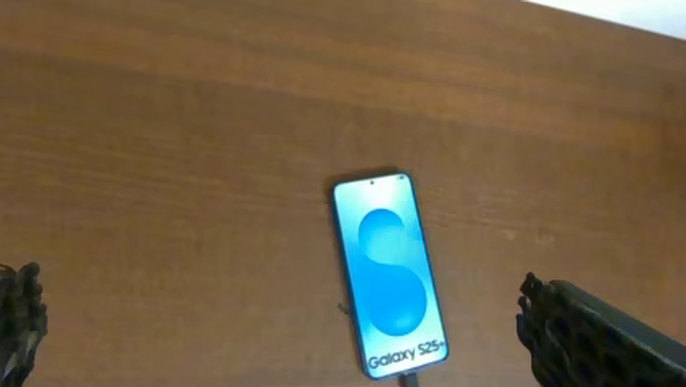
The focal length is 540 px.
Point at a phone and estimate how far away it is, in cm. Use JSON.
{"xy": [402, 343], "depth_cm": 43.2}
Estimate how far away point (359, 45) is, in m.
0.503
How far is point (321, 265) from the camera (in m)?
0.439
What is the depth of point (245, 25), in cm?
47.5
